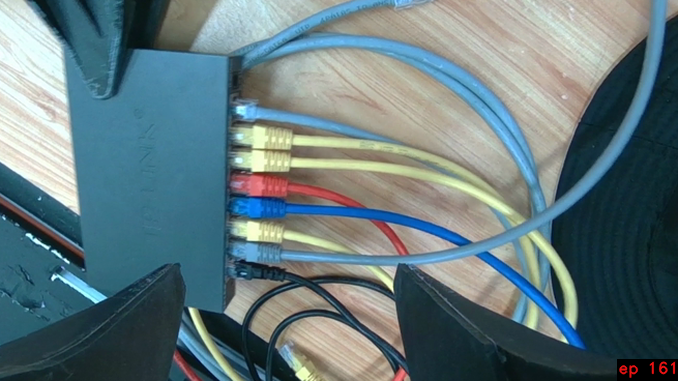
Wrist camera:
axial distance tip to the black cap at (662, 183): 3in
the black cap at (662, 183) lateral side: right
